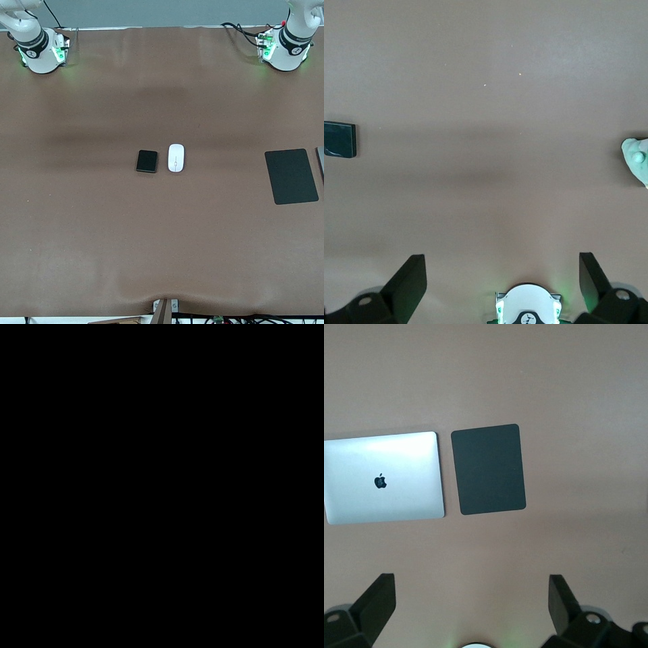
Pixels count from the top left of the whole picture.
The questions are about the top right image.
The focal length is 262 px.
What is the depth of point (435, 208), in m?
0.68
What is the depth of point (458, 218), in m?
0.69
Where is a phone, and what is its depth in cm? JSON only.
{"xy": [339, 139], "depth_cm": 61.9}
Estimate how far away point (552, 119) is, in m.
0.61
